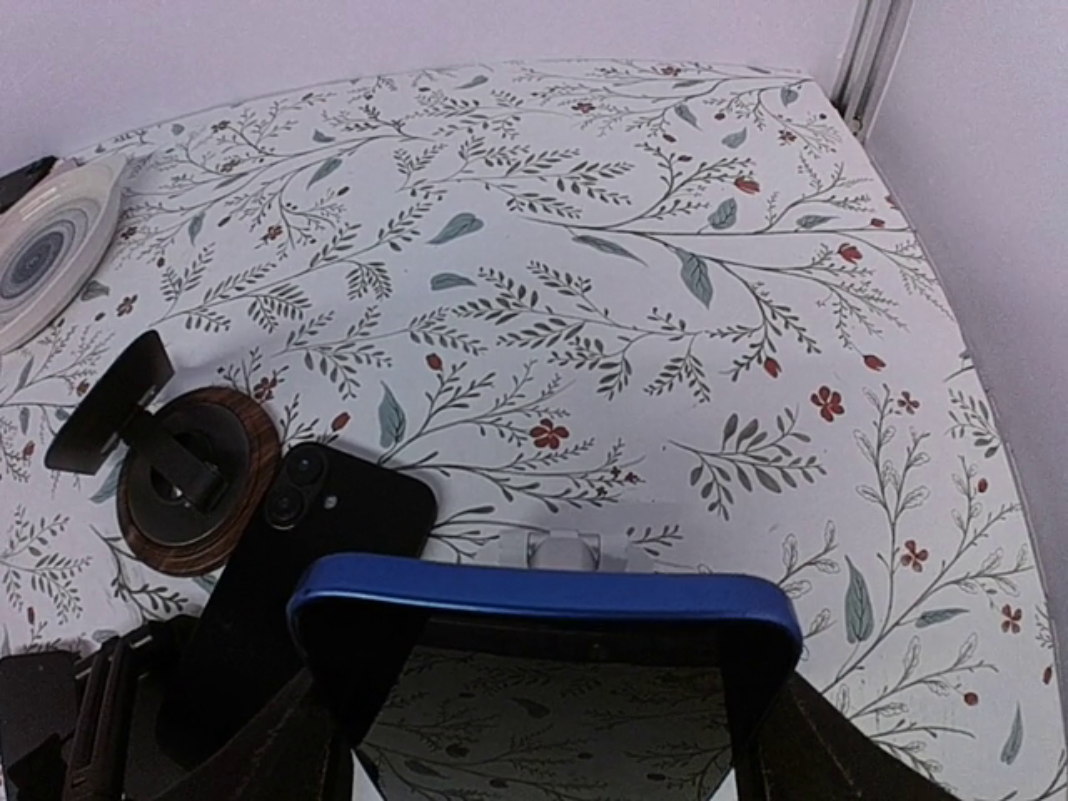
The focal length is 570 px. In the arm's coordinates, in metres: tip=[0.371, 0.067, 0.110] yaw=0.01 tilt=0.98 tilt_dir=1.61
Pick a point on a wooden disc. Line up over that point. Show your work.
Wooden disc: at (197, 558)
Going straight down, the gripper lands at: (543, 687)
Error right in the picture ≈ -0.149 m
Error up in the picture ≈ 0.046 m
Picture right, in the arm's axes = (cos(yaw), sin(yaw)) = (cos(0.01), sin(0.01)) = (1.000, 0.010)
Picture up, in the arm's axes = (-sin(yaw), cos(yaw)) = (-0.010, 1.000)
Move = error right * picture right + error up * picture up = -0.149 * (1.000, 0.010) + 0.046 * (-0.010, 1.000) = (-0.149, 0.045) m
New position = tip + move = (0.371, 0.067) + (-0.149, 0.045) = (0.222, 0.112) m
Length of the move = sqrt((-0.149)^2 + 0.045^2) = 0.156 m
Already lined up (within 0.02 m)? 0.156 >= 0.02, so no
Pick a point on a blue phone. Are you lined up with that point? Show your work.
Blue phone: at (476, 683)
Going straight down, the gripper lands at: (543, 687)
Error right in the picture ≈ -0.008 m
Error up in the picture ≈ 0.000 m
Picture right, in the arm's axes = (cos(yaw), sin(yaw)) = (cos(0.01), sin(0.01)) = (1.000, 0.010)
Picture up, in the arm's axes = (-sin(yaw), cos(yaw)) = (-0.010, 1.000)
Move = error right * picture right + error up * picture up = -0.008 * (1.000, 0.010) + 0.000 * (-0.010, 1.000) = (-0.008, 0.000) m
New position = tip + move = (0.371, 0.067) + (-0.008, 0.000) = (0.363, 0.067) m
Length of the move = sqrt((-0.008)^2 + 0.000^2) = 0.008 m
Lined up (within 0.02 m)? 0.008 < 0.02, so yes
